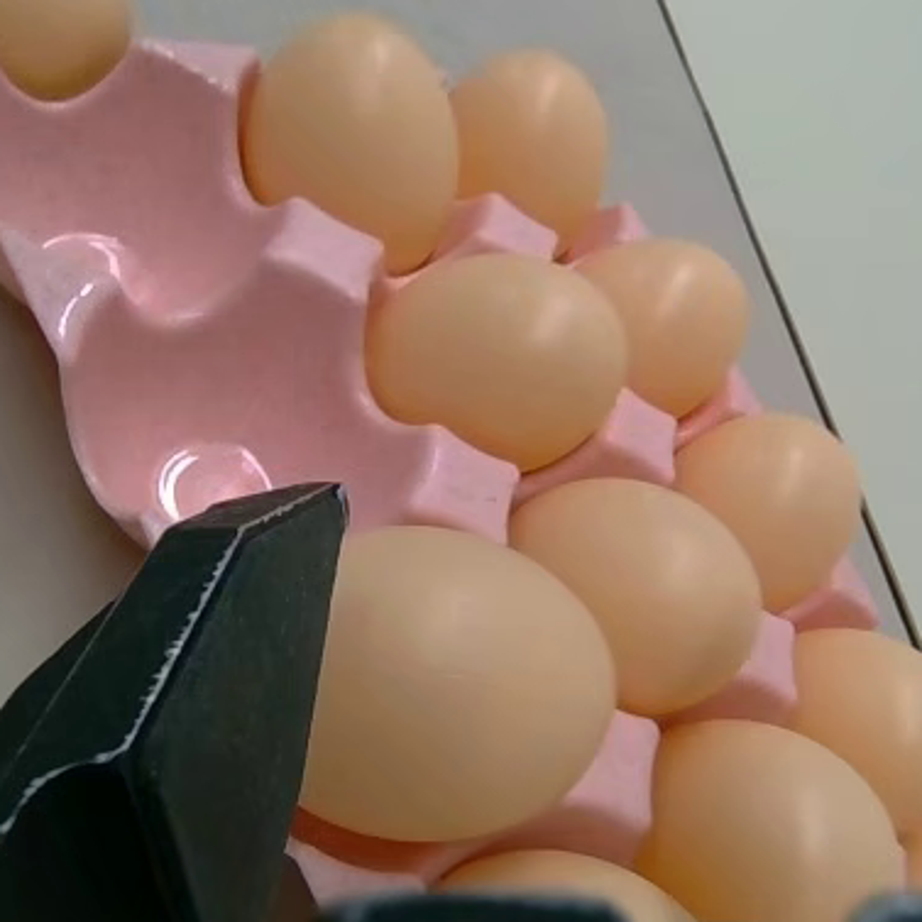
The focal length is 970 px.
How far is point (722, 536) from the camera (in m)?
0.156
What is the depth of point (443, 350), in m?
0.155
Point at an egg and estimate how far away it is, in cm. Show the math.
Location: (453, 681)
Edge pixels: (443, 841), (492, 542)
Size in the image = sqrt((492 - 443)^2 + (841 - 542)^2) = 303 px
Actual size ≈ 3.6 cm
Depth = focal length * actual size / size in the image = 970 * 3.6 / 303 = 11.5 cm
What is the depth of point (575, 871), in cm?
12.3
